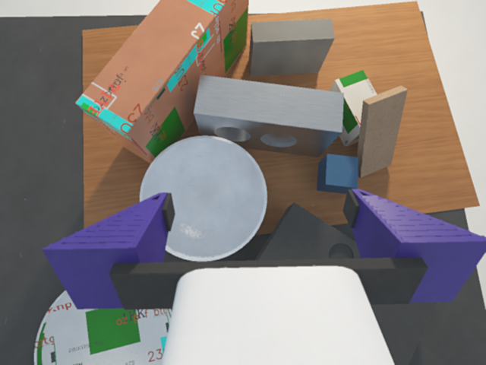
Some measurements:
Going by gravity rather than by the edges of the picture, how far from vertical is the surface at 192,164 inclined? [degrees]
55 deg
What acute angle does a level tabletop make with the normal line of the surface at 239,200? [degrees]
61 deg
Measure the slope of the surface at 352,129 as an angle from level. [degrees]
90 deg
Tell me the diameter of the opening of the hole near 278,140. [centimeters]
5 cm
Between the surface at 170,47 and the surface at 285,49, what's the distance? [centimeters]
16 cm
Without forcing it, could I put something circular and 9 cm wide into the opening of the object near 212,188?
yes
